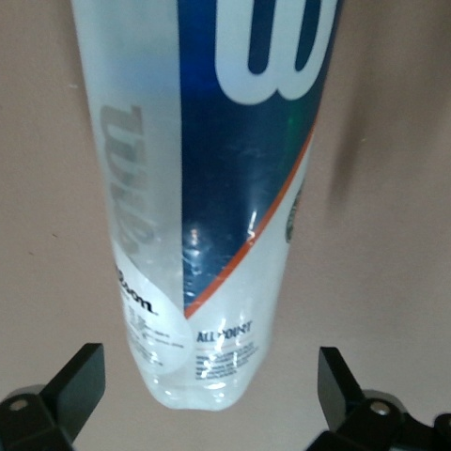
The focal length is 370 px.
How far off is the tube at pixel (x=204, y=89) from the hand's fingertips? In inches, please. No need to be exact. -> 5
